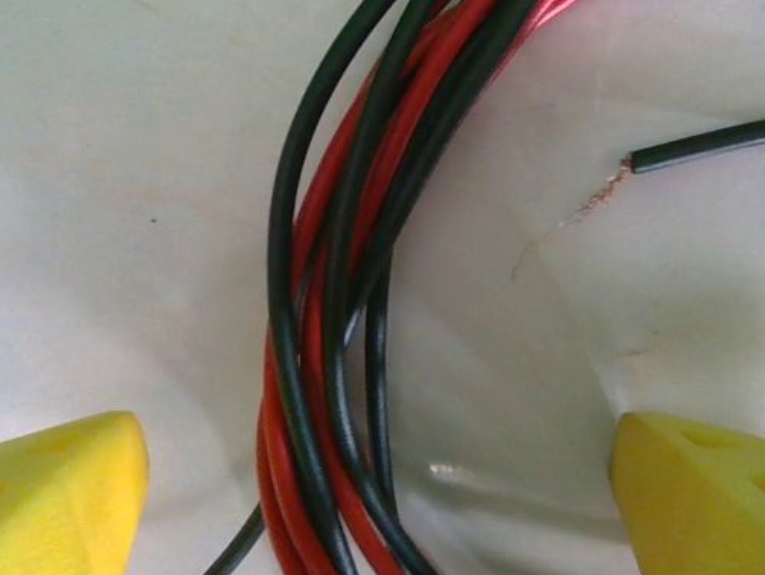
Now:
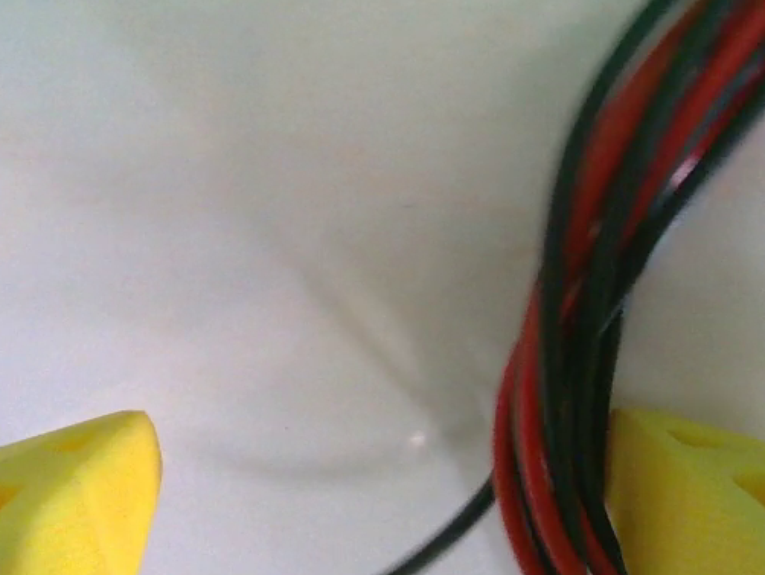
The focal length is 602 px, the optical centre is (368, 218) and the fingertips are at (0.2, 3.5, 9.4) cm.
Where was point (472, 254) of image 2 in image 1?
[225, 273]
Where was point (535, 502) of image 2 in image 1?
[284, 511]
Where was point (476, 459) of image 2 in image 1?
[251, 482]
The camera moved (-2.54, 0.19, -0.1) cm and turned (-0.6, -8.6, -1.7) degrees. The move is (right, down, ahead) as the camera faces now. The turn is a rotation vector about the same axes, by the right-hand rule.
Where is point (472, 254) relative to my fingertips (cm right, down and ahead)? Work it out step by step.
Same point in image 1: (225, 273)
Lens distortion: small
Corrected for the turn = (225, 273) rotated by (0.6, 8.6, 1.7) degrees = (316, 263)
Parallax in x = 316 − 472 = -156 px
Pixels from centre = 316 − 368 = -52 px
Depth = (focal length × move right − pixels from centre × move ahead) / parallax = (602 × (-2.54) − (-52) × (-0.1)) / (-156) = (-1529.08 − 5.2) / (-156) = -1534.28 / (-156) = 9.8 cm
Right of the camera = (x − centre x) × depth / focal length = (472 − 368) × 9.8 / 602 = 1.7 cm
Down from the camera = (y − centre y) × depth / focal length = (254 − 218) × 9.8 / 602 = 0.6 cm
From the fingertips = (right, down, depth) − fingertips = (1.7, 0.6, 9.8) − (0.2, 3.5, 9.4) = (1.5, -2.9, 0.4) cm
Would the fingertips close on that exact spot? no
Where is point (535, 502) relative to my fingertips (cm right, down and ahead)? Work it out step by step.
Same point in image 1: (284, 511)
Lens distortion: small
Corrected for the turn = (284, 511) rotated by (0.6, 8.6, 1.7) degrees = (367, 499)
Parallax in x = 367 − 535 = -168 px
Pixels from centre = 367 − 368 = -1 px
Depth = (focal length × move right − pixels from centre × move ahead) / parallax = (602 × (-2.54) − (-1) × (-0.1)) / (-168) = (-1529.08 − 0.1) / (-168) = -1529.18 / (-168) = 9.1 cm
Right of the camera = (x − centre x) × depth / focal length = (535 − 368) × 9.1 / 602 = 2.5 cm
Down from the camera = (y − centre y) × depth / focal length = (502 − 218) × 9.1 / 602 = 4.3 cm
From the fingertips = (right, down, depth) − fingertips = (2.5, 4.3, 9.1) − (0.2, 3.5, 9.4) = (2.3, 0.8, -0.3) cm
Would the fingertips close on that exact spot? maybe
